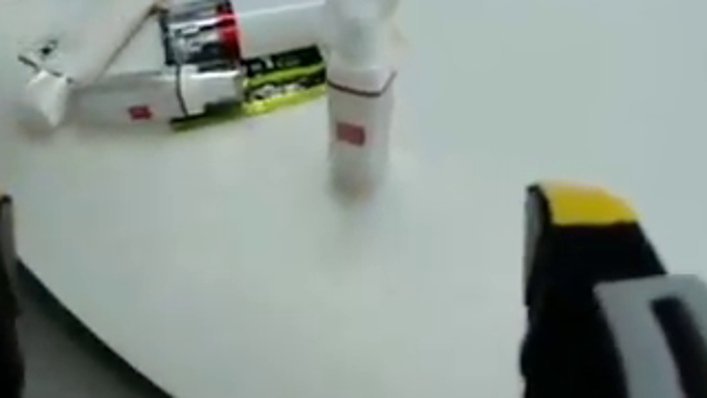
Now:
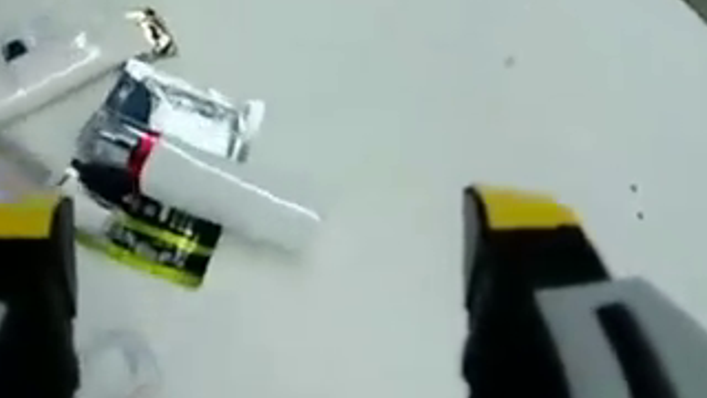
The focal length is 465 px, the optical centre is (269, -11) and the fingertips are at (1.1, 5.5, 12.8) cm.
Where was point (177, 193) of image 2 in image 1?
[270, 41]
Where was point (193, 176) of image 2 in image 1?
[276, 21]
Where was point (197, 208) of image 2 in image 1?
[290, 44]
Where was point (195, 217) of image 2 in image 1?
[293, 51]
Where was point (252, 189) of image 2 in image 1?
[321, 3]
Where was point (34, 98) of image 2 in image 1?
[101, 54]
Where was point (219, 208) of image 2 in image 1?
[307, 34]
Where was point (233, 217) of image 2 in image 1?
[321, 32]
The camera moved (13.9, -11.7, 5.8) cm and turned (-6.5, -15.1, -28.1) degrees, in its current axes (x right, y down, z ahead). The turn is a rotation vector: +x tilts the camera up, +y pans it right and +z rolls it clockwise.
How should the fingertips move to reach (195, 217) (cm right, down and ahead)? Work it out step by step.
In image 1: (293, 51)
Lens distortion: significant, but it mostly cancels in the depth
Without the rotation = (293, 51) rotated by (6.5, 15.1, 28.1) degrees = (394, 35)
Parallax in x = 394 - 195 = 199 px
Pixels from centre = 394 - 269 = 125 px
Depth = (focal length × move right - pixels from centre × move ahead) / parallax = (465 × 13.9 - 125 × 5.8) / 199 = (6463.5 - 725) / 199 = 5738.5 / 199 = 28.8 cm
Right of the camera ≈ -5.1 cm
Down from the camera ≈ 15.7 cm
Offset = (right, down, depth) - fingertips = (-5.1, 15.7, 28.8) - (1.1, 5.5, 12.8) = (-6.2, 10.2, 16.0) cm
Would the fingertips close on that exact spot? no
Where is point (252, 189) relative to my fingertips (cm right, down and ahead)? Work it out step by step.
In image 1: (321, 3)
Lens distortion: small
Without the rotation = (321, 3) rotated by (6.5, 15.1, 28.1) degrees = (446, 7)
Parallax in x = 446 - 252 = 194 px
Pixels from centre = 446 - 269 = 177 px
Depth = (focal length × move right - pixels from centre × move ahead) / parallax = (465 × 13.9 - 177 × 5.8) / 194 = (6463.5 - 1026.6) / 194 = 5436.9 / 194 = 28.0 cm
Right of the camera ≈ -1.1 cm
Down from the camera ≈ 12.9 cm
Offset = (right, down, depth) - fingertips = (-1.1, 12.9, 28.0) - (1.1, 5.5, 12.8) = (-2.2, 7.4, 15.2) cm
Would the fingertips close on that exact spot? no
